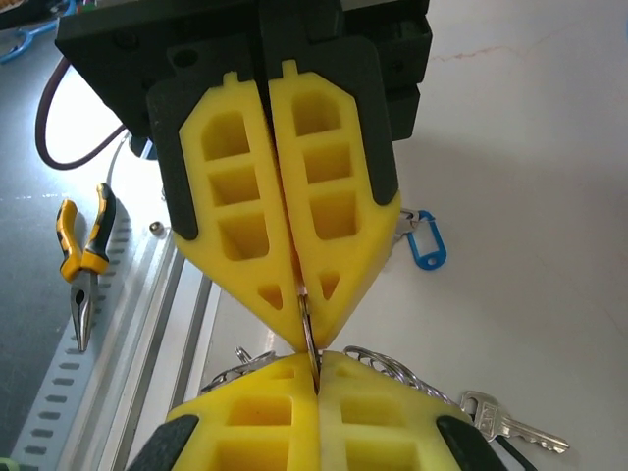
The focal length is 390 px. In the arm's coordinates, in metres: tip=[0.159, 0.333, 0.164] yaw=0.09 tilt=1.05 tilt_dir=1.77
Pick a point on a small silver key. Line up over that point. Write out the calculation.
Small silver key: pixel (494, 421)
Going straight down, the gripper lands at: (317, 373)
Error right in the picture ~ 0.070 m
Error up in the picture ~ 0.006 m (measured in the arm's xy plane; from this camera angle, the point appears below the landing spot)
Picture right, in the arm's axes = (cos(yaw), sin(yaw)) = (cos(0.09), sin(0.09)) = (0.996, 0.090)
Picture up, in the arm's axes = (-sin(yaw), cos(yaw)) = (-0.090, 0.996)
Move = error right * picture right + error up * picture up = 0.070 * (0.996, 0.090) + 0.006 * (-0.090, 0.996) = (0.069, 0.012) m
Goal = tip + move = (0.159, 0.333) + (0.069, 0.012) = (0.228, 0.345) m
Length of the move = sqrt(0.069**2 + 0.012**2) = 0.070 m
Already lined up (within 0.02 m)? 0.070 >= 0.02, so no
